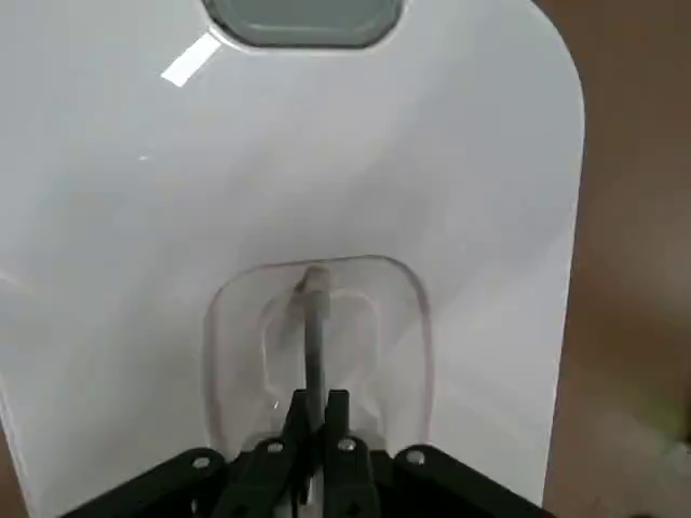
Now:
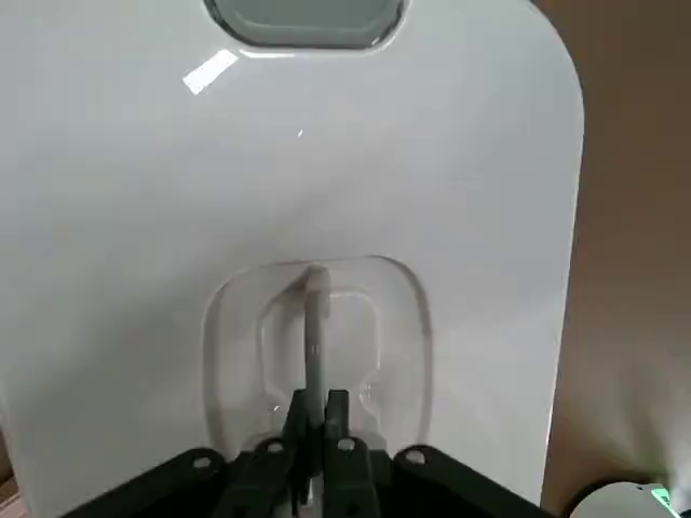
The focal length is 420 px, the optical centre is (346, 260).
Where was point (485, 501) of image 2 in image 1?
on the gripper
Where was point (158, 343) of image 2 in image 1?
[273, 210]
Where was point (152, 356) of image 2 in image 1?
[270, 225]
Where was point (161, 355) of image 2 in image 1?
[278, 223]
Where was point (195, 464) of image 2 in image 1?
on the gripper
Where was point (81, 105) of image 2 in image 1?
out of view
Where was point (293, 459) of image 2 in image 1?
on the gripper
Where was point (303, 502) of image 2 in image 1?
on the gripper
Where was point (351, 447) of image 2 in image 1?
on the gripper
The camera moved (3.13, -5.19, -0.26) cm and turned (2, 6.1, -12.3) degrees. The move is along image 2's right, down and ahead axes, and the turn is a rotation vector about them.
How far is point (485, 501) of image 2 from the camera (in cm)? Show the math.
In image 1: it moves with the camera, so can't triangulate
Depth: about 8.6 cm
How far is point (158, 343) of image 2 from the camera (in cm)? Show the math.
In image 1: (273, 210)
Lens distortion: small
Corrected for the turn = (273, 210) rotated by (-2, -6.1, 12.3) degrees = (238, 204)
Shift in y = 204 - 343 = -139 px
Pixels from centre = 204 - 260 = -56 px
Depth = (focal length * move down - pixels from centre * move ahead) / shift = (420 * (-5.19) - (-56) * (-0.26)) / (-139) = (-2179.8 - 14.56) / (-139) = -2194.36 / (-139) = 15.8 cm
